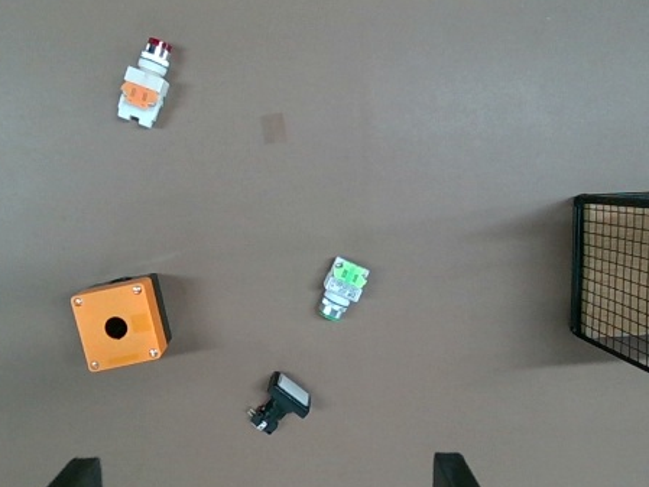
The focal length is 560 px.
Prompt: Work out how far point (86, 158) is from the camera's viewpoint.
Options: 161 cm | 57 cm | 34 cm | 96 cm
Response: 57 cm

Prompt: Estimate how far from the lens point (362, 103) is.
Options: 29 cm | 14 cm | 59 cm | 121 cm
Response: 59 cm

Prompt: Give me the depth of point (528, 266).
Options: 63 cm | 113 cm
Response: 63 cm

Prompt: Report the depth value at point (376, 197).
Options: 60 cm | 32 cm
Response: 60 cm

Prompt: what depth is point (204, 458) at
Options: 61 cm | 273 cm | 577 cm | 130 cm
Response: 61 cm

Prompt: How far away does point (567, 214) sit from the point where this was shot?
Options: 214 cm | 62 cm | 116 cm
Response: 62 cm

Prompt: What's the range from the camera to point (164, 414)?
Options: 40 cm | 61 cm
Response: 61 cm

